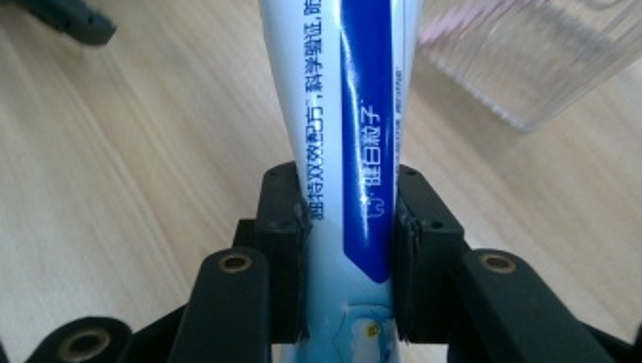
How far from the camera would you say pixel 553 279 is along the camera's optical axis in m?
0.198

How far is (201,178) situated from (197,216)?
0.066ft

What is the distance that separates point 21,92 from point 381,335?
24.9cm

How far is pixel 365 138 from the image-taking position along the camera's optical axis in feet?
0.249

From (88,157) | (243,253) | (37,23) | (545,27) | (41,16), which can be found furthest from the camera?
(37,23)

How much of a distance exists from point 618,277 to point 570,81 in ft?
0.315

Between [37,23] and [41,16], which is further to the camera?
[37,23]

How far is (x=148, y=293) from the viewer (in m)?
0.196

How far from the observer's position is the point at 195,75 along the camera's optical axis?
23.2cm

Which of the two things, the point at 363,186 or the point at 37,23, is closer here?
the point at 363,186

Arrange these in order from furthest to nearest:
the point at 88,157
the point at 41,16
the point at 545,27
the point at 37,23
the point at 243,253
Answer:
1. the point at 37,23
2. the point at 88,157
3. the point at 41,16
4. the point at 545,27
5. the point at 243,253

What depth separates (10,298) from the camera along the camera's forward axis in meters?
0.195

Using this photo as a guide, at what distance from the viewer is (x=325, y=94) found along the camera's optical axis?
0.074 m

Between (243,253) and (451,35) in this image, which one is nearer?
(243,253)

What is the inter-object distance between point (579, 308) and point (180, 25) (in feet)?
0.841

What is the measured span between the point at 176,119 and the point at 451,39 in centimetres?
14.9

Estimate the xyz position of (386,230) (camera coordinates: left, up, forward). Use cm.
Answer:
(-1.3, -0.9, 8.1)

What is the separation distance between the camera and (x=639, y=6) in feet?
0.437

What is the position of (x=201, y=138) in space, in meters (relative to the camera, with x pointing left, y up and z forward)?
(0.064, 0.023, 0.220)

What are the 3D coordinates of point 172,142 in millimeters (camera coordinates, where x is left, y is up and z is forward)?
(80, 21, 219)

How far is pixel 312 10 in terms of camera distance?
0.239 feet

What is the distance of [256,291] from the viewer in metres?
0.063

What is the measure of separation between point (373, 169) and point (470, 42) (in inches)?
5.97
